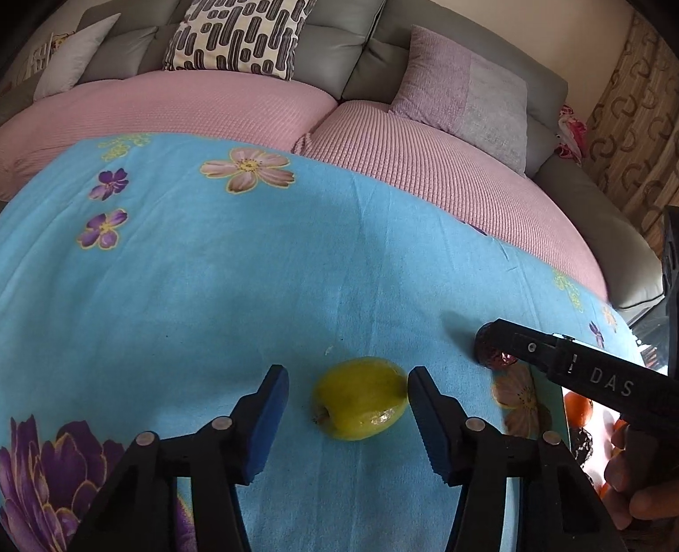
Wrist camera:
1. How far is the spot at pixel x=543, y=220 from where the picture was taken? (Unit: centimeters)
From where the picture was taken, the spot at pixel x=543, y=220 is about 41.8 cm away.
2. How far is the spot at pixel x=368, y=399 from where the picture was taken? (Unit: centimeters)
From where the picture was taken, the spot at pixel x=368, y=399 is about 10.5 cm away.
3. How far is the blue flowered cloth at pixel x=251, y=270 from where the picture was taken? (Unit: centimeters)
From where the picture was taken, the blue flowered cloth at pixel x=251, y=270 is about 16.3 cm away.
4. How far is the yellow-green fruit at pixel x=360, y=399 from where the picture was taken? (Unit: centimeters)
From where the picture was taken, the yellow-green fruit at pixel x=360, y=399 is about 10.5 cm away.
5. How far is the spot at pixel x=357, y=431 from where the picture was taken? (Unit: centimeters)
From where the picture was taken, the spot at pixel x=357, y=431 is about 10.1 cm away.
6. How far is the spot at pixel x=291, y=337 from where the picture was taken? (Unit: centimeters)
From where the picture was taken, the spot at pixel x=291, y=337 is about 14.4 cm away.
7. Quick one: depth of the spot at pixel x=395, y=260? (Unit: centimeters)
Along the camera's viewing axis, the spot at pixel x=395, y=260 is 20.7 cm out.
